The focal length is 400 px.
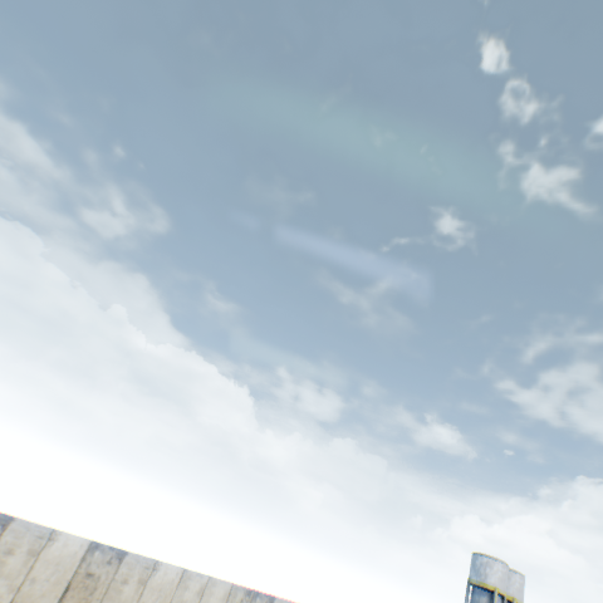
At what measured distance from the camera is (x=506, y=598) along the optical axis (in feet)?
152

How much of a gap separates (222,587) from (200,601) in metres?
0.98

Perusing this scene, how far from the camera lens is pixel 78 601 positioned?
12.2 metres

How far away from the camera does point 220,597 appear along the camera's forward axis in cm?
1517

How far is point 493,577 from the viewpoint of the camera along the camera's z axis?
4394cm

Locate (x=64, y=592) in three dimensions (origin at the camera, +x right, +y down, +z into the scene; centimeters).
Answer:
(-706, 881, 1198)

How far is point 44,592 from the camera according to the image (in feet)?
38.3

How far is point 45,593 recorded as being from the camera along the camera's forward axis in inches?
459

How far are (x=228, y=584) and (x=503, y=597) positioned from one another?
4573cm

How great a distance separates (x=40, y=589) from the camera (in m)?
11.6

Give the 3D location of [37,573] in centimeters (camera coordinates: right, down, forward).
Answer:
(-762, 796, 1162)

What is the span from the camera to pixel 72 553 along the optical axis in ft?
40.3

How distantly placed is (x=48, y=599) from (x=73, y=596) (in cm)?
67

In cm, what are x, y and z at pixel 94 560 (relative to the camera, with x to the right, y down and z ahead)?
(-649, 829, 1263)

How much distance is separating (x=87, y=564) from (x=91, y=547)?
19.6 inches

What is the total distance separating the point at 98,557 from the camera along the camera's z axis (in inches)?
500
